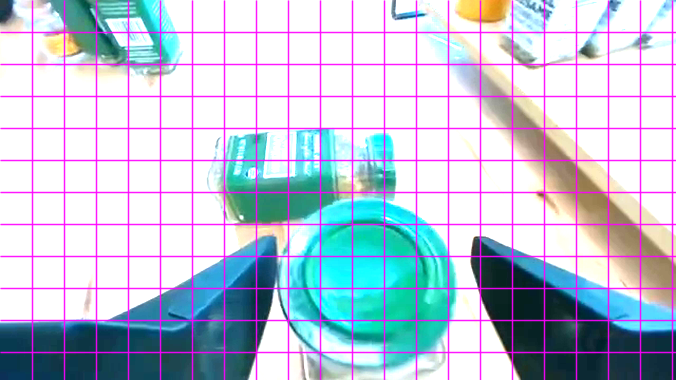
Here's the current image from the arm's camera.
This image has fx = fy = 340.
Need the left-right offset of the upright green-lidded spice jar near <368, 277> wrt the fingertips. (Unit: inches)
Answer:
Left by 0.2 inches.
